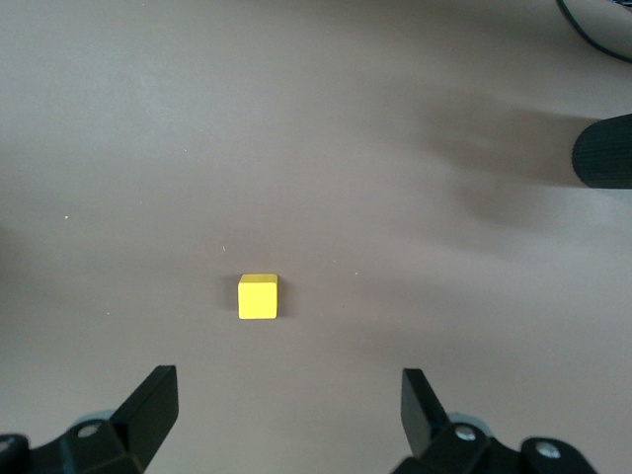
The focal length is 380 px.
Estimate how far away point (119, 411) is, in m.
0.117
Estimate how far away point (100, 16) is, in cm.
48.7
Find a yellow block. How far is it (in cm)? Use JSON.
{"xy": [258, 296], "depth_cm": 50.2}
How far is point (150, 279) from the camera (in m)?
0.545
